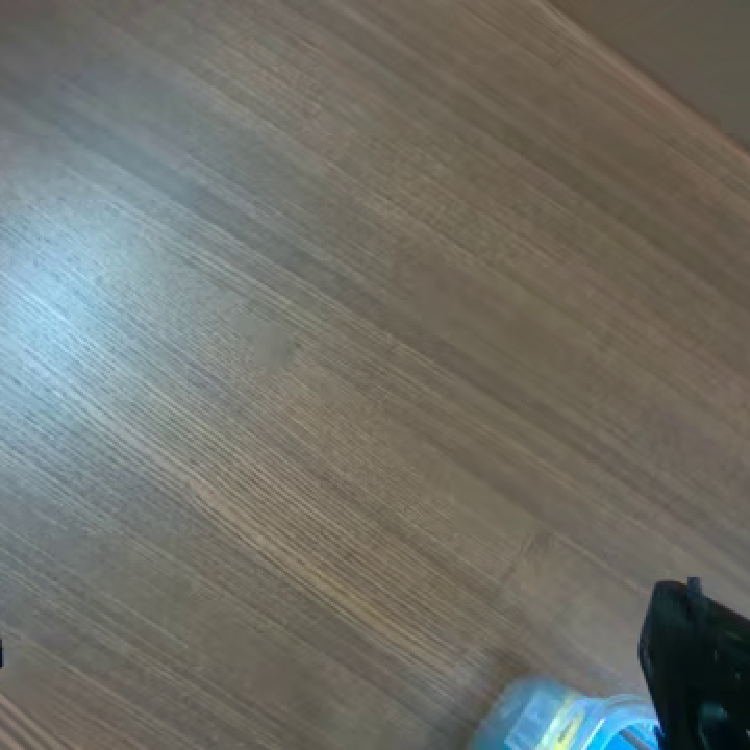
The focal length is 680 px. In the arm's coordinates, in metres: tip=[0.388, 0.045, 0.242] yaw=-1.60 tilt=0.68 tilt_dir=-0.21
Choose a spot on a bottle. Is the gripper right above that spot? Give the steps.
Bottle: at (544, 717)
Going straight down, the gripper lands at: (247, 549)
Offset right in the image: about 0.155 m
Offset up in the image: about -0.085 m
Image right, in the arm's axes = (cos(yaw), sin(yaw)) = (cos(-1.60), sin(-1.60)) = (-0.029, -1.000)
Image up, in the arm's axes = (-sin(yaw), cos(yaw)) = (1.000, -0.029)
Move = offset right * image right + offset up * image up = 0.155 * (-0.029, -1.000) + (-0.085) * (1.000, -0.029) = (-0.089, -0.153) m
Goal = tip + move = (0.388, 0.045) + (-0.089, -0.153) = (0.299, -0.108) m
Length of the move = sqrt((-0.089)^2 + (-0.153)^2) = 0.177 m
Lined up (within 0.02 m)? 0.177 >= 0.02, so no
